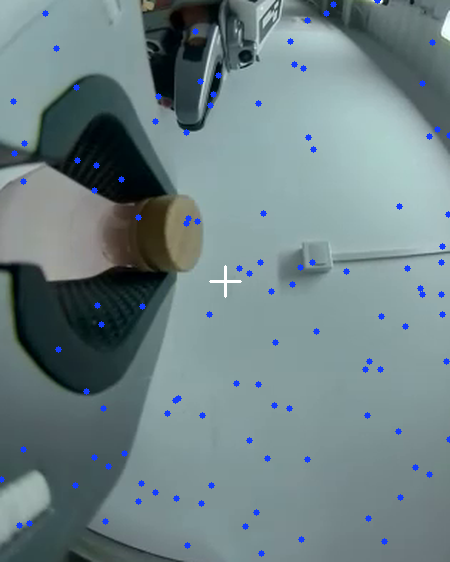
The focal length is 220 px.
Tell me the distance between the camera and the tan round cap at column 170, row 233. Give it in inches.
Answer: In camera coordinates, the tan round cap at column 170, row 233 has a depth of 3.3 in.
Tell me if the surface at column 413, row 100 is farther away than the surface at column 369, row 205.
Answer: yes
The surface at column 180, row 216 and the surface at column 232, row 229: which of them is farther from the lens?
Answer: Between the surface at column 180, row 216 and the surface at column 232, row 229, the more distant from the lens is the surface at column 232, row 229.
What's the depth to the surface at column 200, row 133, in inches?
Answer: The camera is separated from the surface at column 200, row 133 by 37.4 in.
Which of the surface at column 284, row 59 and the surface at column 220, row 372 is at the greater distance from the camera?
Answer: Between the surface at column 284, row 59 and the surface at column 220, row 372, the object deeper in the scene is the surface at column 284, row 59.
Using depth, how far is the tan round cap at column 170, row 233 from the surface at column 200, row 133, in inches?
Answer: The tan round cap at column 170, row 233 and the surface at column 200, row 133 are 44.4 in apart.
